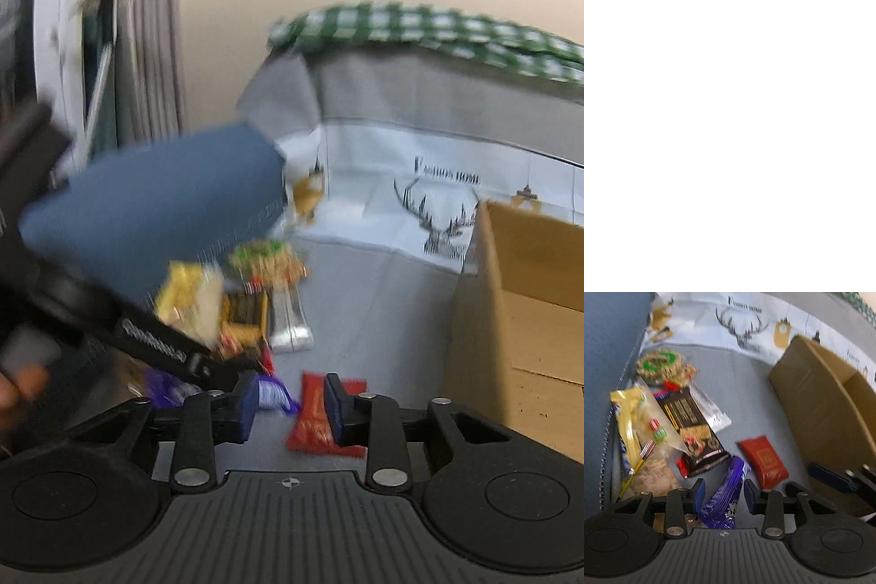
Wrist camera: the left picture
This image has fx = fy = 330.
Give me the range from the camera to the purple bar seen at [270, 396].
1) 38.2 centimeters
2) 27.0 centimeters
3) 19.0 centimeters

2) 27.0 centimeters

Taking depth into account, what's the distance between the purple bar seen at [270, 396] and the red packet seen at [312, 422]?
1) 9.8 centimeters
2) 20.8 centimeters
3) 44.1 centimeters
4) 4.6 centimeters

4) 4.6 centimeters

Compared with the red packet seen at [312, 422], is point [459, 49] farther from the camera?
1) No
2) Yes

2) Yes

